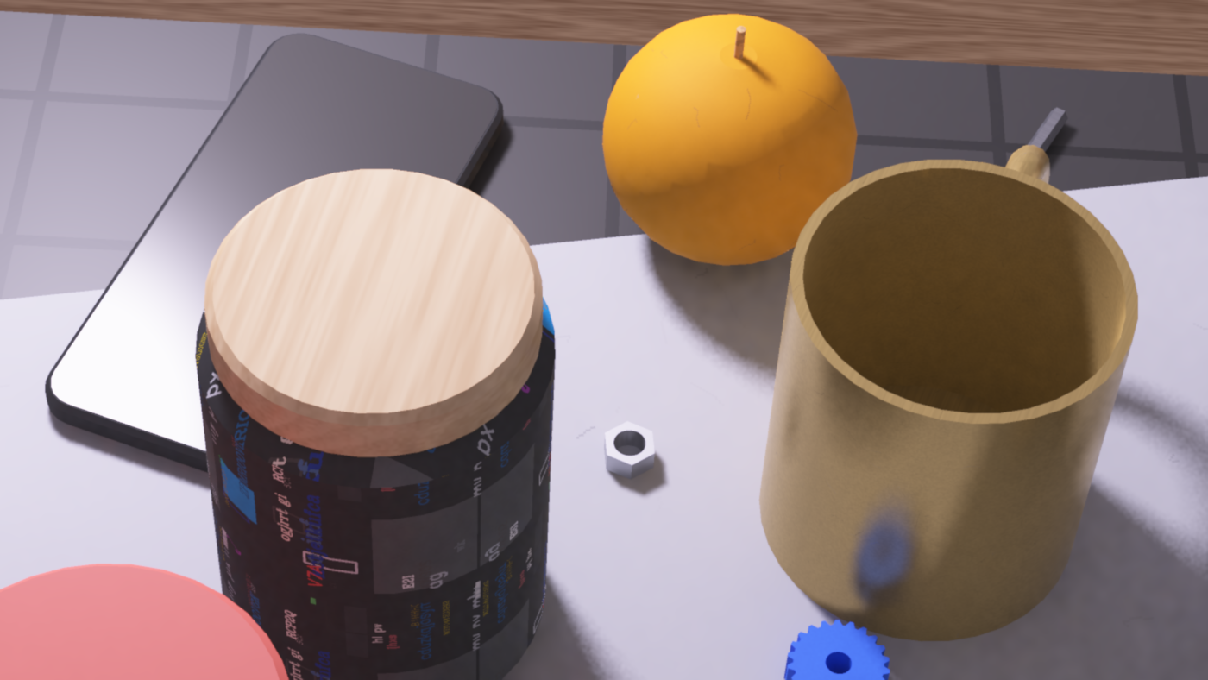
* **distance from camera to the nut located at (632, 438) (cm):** 75.5
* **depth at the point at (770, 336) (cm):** 78.4
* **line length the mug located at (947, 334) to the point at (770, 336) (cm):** 5.6
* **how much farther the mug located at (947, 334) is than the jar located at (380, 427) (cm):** 14.6
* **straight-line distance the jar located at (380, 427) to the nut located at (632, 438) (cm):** 16.0
